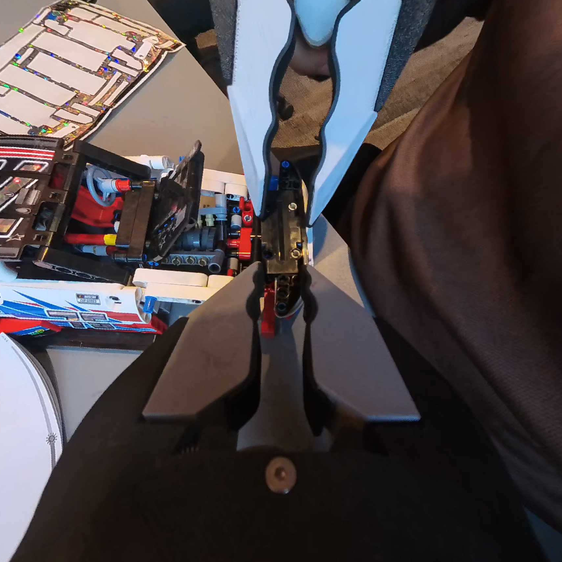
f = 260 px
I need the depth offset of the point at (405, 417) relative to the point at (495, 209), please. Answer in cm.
-6.5cm
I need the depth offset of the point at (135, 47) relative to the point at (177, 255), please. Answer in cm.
11.5cm
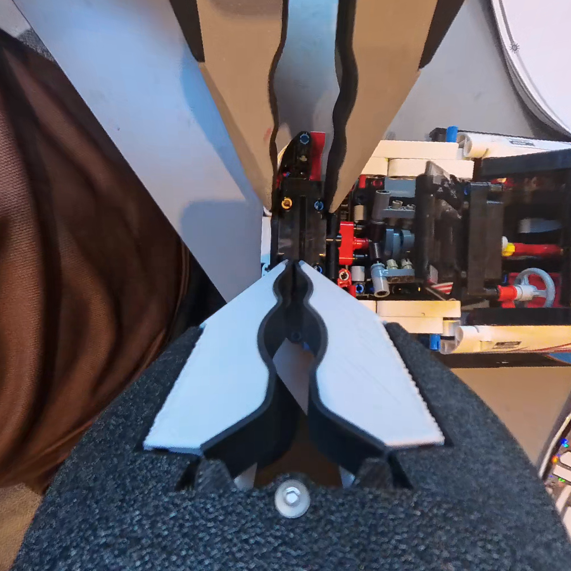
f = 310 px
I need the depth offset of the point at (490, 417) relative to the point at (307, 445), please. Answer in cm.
-12.4cm
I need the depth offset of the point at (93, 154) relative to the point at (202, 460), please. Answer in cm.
14.0cm
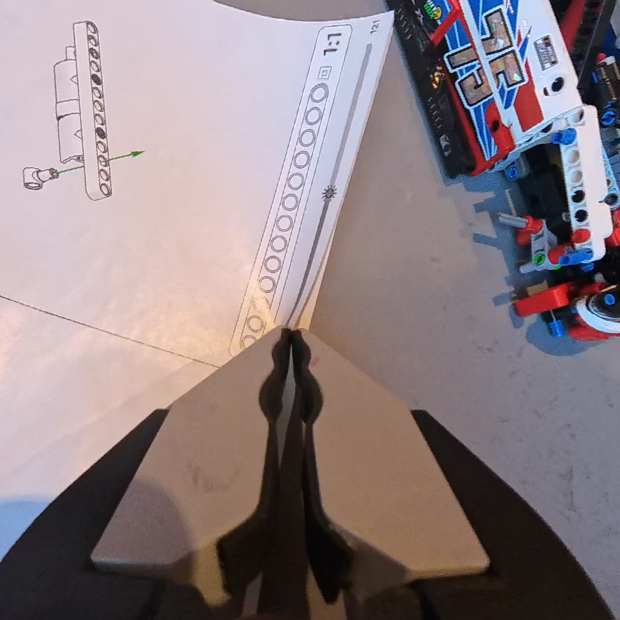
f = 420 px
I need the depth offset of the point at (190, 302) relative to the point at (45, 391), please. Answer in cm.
2.8cm
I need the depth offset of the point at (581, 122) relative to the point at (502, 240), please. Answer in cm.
-3.0cm
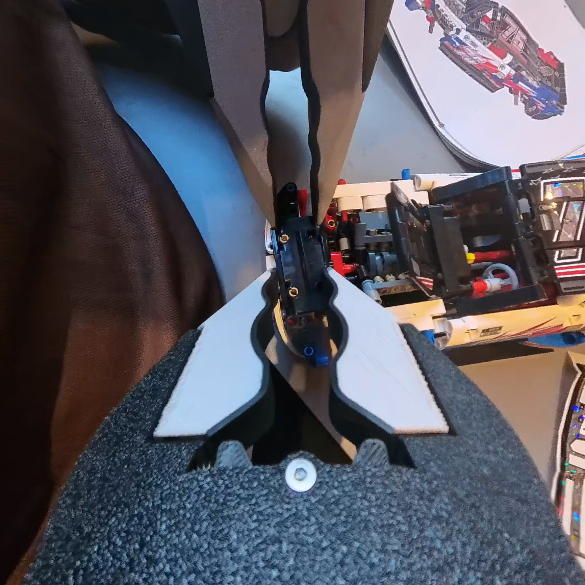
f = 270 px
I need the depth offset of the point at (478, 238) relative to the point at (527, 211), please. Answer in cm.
5.5cm
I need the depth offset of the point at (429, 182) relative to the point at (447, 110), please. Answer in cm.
-6.6cm
